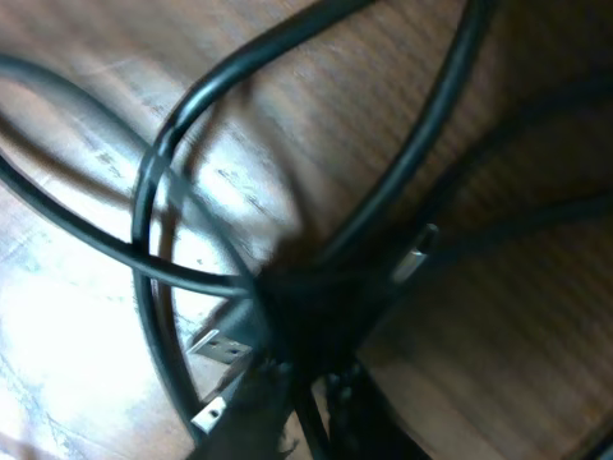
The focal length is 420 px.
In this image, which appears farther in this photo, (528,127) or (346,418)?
(528,127)

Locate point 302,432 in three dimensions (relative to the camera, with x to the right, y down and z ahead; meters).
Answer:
(-0.001, 0.053, 0.108)

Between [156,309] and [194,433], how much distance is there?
0.036 metres

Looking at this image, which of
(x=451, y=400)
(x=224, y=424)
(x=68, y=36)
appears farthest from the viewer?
(x=451, y=400)

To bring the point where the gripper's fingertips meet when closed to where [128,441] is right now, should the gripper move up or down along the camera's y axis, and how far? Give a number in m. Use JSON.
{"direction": "down", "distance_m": 0.026}

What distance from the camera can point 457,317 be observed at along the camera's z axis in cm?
10.0

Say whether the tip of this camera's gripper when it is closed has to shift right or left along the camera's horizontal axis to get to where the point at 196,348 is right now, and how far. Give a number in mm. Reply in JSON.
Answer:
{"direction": "left", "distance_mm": 24}

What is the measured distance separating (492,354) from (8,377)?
12.9 cm

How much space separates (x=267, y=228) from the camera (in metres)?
0.096

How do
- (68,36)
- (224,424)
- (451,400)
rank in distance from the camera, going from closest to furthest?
1. (224,424)
2. (68,36)
3. (451,400)

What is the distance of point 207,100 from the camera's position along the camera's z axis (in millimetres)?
87

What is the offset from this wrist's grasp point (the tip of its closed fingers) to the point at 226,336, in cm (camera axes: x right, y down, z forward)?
(-1.6, -0.8, 0.8)

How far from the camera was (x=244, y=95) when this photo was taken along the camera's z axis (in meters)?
0.087

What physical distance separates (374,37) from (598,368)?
9.3 centimetres

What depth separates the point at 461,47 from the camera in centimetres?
8.3

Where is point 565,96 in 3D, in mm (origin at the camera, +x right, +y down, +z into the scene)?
(52, -27, 85)

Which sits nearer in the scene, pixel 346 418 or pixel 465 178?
pixel 346 418

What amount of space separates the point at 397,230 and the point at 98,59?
0.075 meters

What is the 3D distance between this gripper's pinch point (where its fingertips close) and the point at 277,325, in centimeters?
1.3

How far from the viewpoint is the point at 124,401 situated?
0.112m

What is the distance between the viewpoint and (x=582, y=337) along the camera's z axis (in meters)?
0.100

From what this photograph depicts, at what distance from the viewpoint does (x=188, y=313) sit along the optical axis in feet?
0.337

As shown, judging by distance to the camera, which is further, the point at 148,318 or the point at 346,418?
the point at 148,318

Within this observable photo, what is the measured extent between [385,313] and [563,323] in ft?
0.137

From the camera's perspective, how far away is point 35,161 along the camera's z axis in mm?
93

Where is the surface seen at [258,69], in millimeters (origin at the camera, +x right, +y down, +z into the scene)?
(-10, -33, 86)

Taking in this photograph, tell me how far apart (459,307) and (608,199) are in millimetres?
38
